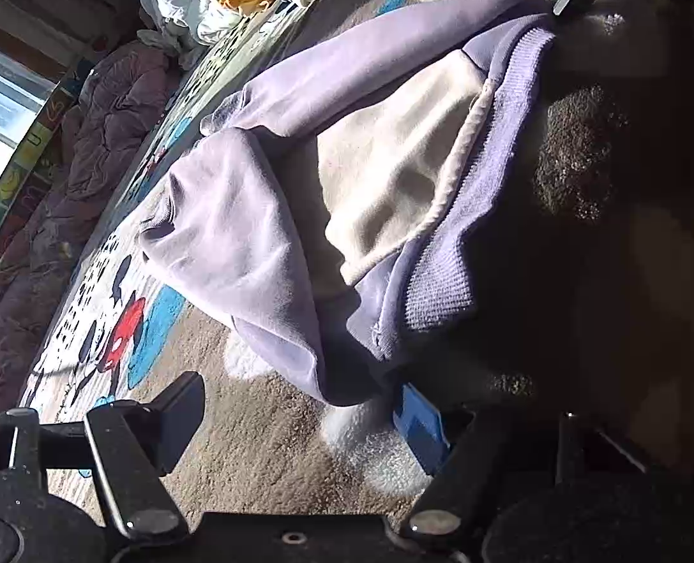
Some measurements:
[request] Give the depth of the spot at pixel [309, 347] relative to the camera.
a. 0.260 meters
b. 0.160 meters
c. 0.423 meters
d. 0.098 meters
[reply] b. 0.160 meters
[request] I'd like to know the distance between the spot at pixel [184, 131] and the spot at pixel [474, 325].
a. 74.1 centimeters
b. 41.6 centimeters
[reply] a. 74.1 centimeters
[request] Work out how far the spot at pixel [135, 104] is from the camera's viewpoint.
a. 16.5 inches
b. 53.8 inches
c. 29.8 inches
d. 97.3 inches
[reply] b. 53.8 inches
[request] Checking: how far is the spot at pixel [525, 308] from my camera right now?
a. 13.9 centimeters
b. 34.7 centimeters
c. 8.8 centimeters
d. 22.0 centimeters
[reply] a. 13.9 centimeters
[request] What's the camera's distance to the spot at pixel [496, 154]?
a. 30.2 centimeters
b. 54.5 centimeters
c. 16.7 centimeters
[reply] c. 16.7 centimeters
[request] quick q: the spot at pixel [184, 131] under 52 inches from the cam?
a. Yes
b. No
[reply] a. Yes
